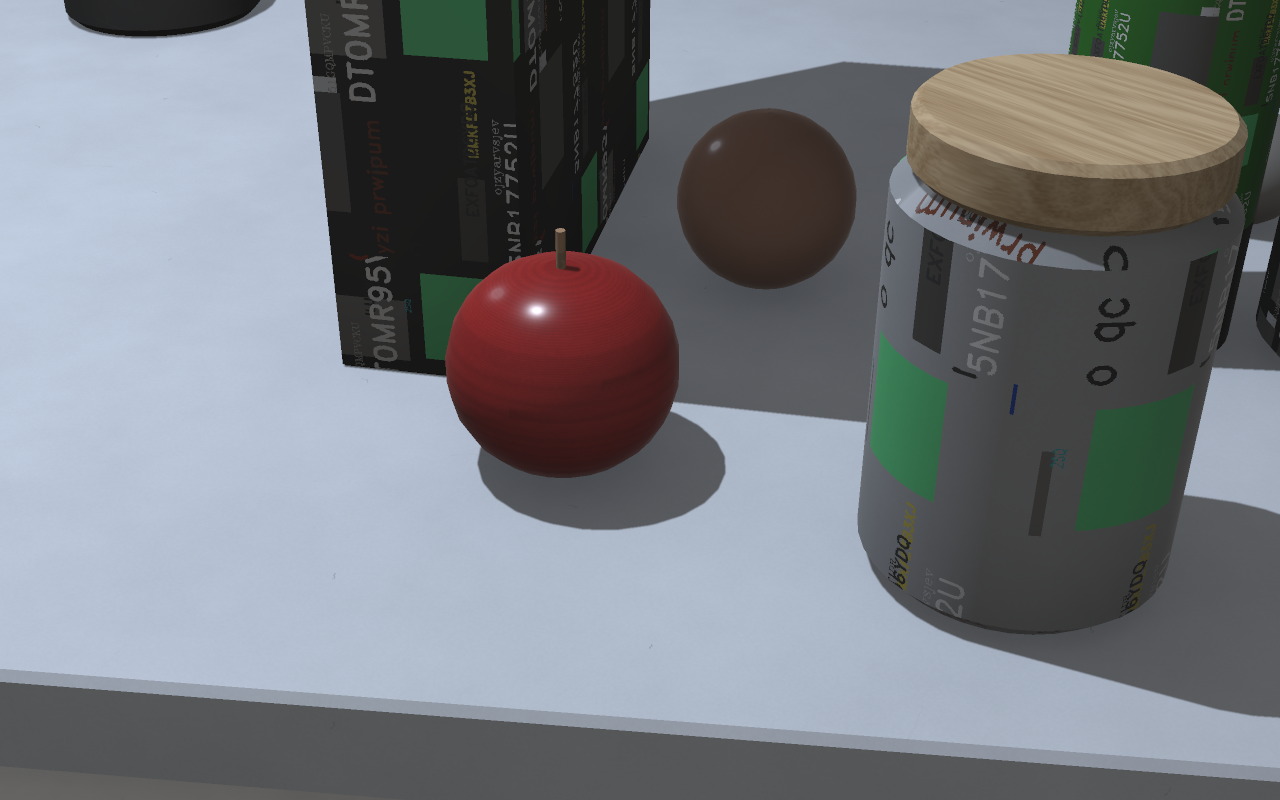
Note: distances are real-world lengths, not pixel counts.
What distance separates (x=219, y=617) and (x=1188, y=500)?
0.24 metres

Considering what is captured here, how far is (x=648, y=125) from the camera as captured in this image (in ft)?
2.01

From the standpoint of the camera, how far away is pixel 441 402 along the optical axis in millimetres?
448

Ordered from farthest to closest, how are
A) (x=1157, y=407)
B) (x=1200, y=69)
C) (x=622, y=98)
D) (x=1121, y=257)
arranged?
(x=622, y=98)
(x=1200, y=69)
(x=1157, y=407)
(x=1121, y=257)

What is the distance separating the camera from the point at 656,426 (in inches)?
15.87

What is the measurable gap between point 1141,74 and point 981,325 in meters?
0.07

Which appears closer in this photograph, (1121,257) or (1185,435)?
(1121,257)

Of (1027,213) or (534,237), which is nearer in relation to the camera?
(1027,213)

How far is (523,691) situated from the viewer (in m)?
0.34

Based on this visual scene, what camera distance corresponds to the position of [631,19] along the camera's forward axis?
0.56 metres

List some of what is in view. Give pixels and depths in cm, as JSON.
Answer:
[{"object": "ball", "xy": [766, 198], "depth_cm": 47.2}]

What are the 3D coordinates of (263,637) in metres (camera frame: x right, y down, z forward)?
(-0.086, 0.054, 0.360)

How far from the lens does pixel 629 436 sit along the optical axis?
39.5 cm

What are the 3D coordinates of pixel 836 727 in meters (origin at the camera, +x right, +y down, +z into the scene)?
(0.042, 0.070, 0.336)

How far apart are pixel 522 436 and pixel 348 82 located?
10.9cm

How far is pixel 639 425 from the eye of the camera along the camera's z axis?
39.5 cm

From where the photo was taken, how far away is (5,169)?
23.19 inches

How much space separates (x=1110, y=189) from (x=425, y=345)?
0.22 m
